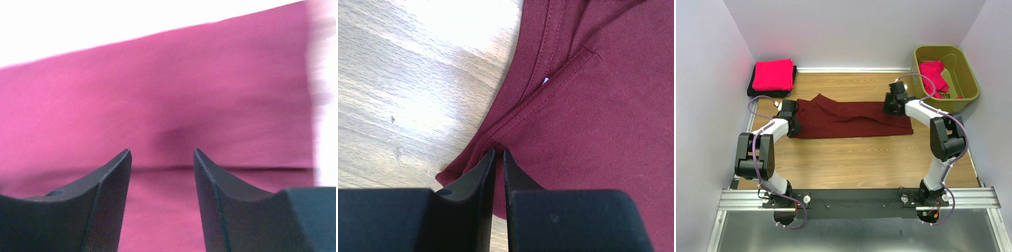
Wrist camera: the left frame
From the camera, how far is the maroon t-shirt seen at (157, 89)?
Approximately 173 mm.
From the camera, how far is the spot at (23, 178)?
Approximately 217 mm.
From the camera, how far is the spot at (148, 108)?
Approximately 178 mm.
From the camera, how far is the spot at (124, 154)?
Approximately 138 mm.
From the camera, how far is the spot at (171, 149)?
Approximately 184 mm.
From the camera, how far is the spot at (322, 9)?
Approximately 143 mm.
